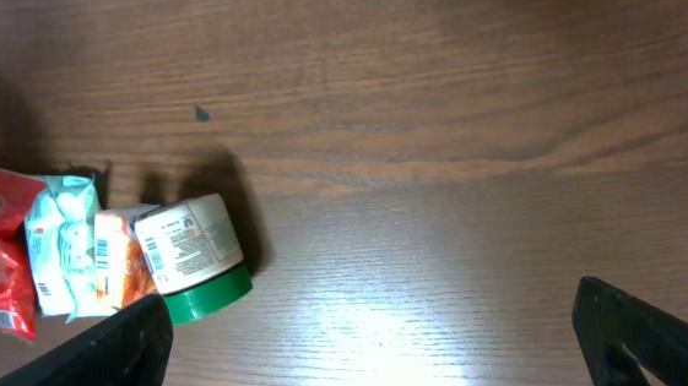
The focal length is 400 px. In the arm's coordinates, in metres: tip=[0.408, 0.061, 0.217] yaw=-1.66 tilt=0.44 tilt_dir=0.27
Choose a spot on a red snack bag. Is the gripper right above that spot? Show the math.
Red snack bag: at (6, 190)
Spot straight below the gripper: (409, 215)
Offset right in the picture ≈ -0.345 m
Offset up in the picture ≈ 0.015 m
Picture right, in the arm's axes = (cos(yaw), sin(yaw)) = (cos(-1.66), sin(-1.66)) = (-0.089, -0.996)
Picture up, in the arm's axes = (-sin(yaw), cos(yaw)) = (0.996, -0.089)
Move = offset right * picture right + offset up * picture up = -0.345 * (-0.089, -0.996) + 0.015 * (0.996, -0.089) = (0.046, 0.342) m
New position = tip + move = (0.408, 0.061) + (0.046, 0.342) = (0.454, 0.403) m
Length of the move = sqrt(0.046^2 + 0.342^2) = 0.345 m
Lined up (within 0.02 m)? 0.345 >= 0.02, so no
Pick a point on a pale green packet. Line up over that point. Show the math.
Pale green packet: at (59, 223)
Spot straight below the gripper: (409, 215)
Offset right in the picture ≈ -0.300 m
Offset up in the picture ≈ -0.013 m
Picture right, in the arm's axes = (cos(yaw), sin(yaw)) = (cos(-1.66), sin(-1.66)) = (-0.089, -0.996)
Picture up, in the arm's axes = (-sin(yaw), cos(yaw)) = (0.996, -0.089)
Move = offset right * picture right + offset up * picture up = -0.300 * (-0.089, -0.996) + (-0.013) * (0.996, -0.089) = (0.014, 0.300) m
New position = tip + move = (0.408, 0.061) + (0.014, 0.300) = (0.422, 0.361) m
Length of the move = sqrt(0.014^2 + 0.300^2) = 0.300 m
Already lined up (within 0.02 m)? 0.300 >= 0.02, so no
